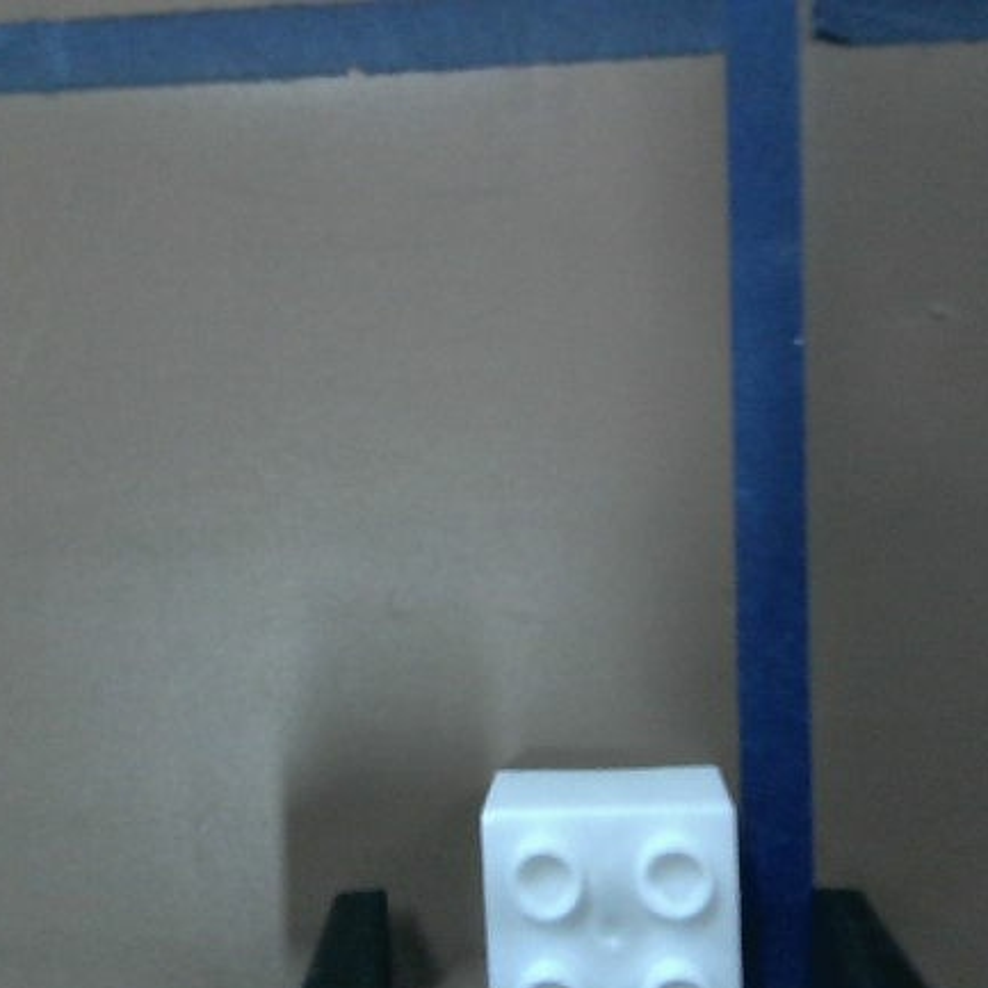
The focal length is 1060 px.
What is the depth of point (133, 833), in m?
0.169
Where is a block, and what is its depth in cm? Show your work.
Pixel: (614, 861)
Edges: (486, 916), (737, 909)
Size in pixels = sqrt((737 - 486)^2 + (916 - 909)^2) = 251 px
Actual size: about 3.5 cm
Distance from the camera = focal length * actual size / size in pixels = 1060 * 3.5 / 251 = 14.8 cm
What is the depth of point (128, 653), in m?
0.167
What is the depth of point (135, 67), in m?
0.161
